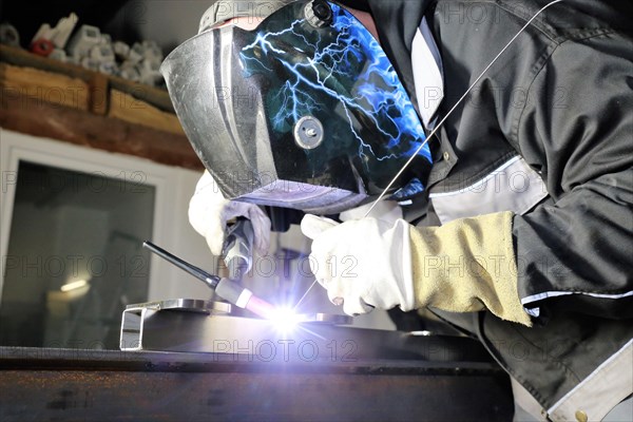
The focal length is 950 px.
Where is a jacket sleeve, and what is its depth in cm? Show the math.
Pixel: (580, 180)
Opposite edges: (574, 307), (587, 37)
Apparent size = √((587 - 574)² + (307 - 37)²) = 270 px
Physical size ≈ 34.5 cm
Depth = focal length · physical size / apparent size = 950 · 34.5 / 270 = 121.4 cm
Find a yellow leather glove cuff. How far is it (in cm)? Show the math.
Pixel: (467, 267)
Opposite edges: (410, 241), (531, 321)
Apparent size = √((531 - 410)² + (321 - 241)²) = 145 px
Physical size ≈ 18.5 cm
Depth = focal length · physical size / apparent size = 950 · 18.5 / 145 = 121.2 cm
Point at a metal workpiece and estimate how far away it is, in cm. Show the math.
Pixel: (279, 338)
Opposite edges: (123, 325), (487, 357)
Apparent size = √((487 - 123)² + (357 - 325)²) = 365 px
Physical size ≈ 54.3 cm
Depth = focal length · physical size / apparent size = 950 · 54.3 / 365 = 141.3 cm
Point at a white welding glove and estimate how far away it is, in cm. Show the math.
Pixel: (419, 265)
Opposite edges: (311, 256), (516, 273)
Apparent size = √((516 - 311)² + (273 - 256)²) = 206 px
Physical size ≈ 26.4 cm
Depth = focal length · physical size / apparent size = 950 · 26.4 / 206 = 121.7 cm
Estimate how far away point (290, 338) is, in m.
1.430
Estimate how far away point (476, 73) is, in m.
1.343
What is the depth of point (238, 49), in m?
1.351
